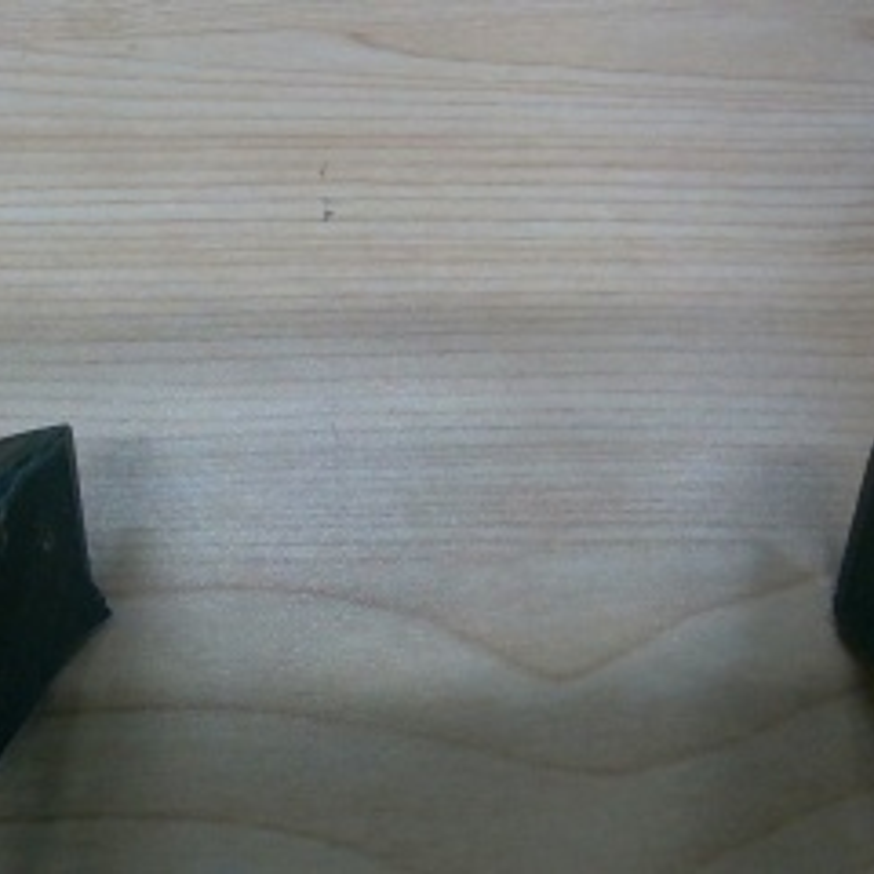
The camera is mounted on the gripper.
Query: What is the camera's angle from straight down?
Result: 24°
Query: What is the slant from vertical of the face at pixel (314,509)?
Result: 90°
